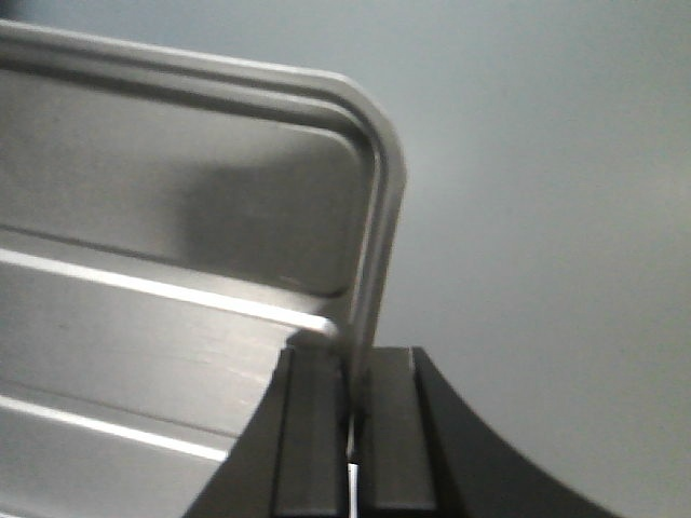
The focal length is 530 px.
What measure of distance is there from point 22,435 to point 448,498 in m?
0.127

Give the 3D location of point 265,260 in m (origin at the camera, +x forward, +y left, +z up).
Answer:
(0.124, 0.019, -0.005)

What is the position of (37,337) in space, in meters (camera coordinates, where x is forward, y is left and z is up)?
(0.137, 0.079, -0.025)

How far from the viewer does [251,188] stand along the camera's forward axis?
4.68 inches

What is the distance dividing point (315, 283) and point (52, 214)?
0.065 metres

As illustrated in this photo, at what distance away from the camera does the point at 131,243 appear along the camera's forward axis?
0.127 meters

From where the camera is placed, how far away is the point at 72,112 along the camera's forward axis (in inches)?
4.81

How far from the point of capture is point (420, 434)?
89mm

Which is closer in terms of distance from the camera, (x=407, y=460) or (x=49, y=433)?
(x=407, y=460)

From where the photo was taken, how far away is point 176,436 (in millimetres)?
142

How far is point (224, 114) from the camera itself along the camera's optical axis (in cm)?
11.6

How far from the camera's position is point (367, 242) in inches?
4.60

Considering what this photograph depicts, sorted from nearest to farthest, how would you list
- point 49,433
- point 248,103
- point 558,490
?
1. point 558,490
2. point 248,103
3. point 49,433

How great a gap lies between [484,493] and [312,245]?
66 millimetres

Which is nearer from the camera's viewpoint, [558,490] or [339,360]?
[558,490]

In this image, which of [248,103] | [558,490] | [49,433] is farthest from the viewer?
[49,433]

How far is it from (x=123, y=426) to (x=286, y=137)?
0.293 feet

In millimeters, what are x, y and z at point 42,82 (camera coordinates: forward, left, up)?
(121, 68, 36)

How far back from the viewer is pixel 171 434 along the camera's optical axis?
0.464 ft

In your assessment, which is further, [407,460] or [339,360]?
[339,360]

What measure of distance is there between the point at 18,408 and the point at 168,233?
0.069 metres

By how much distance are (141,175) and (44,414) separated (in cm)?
7.4

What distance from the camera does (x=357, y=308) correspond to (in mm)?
119
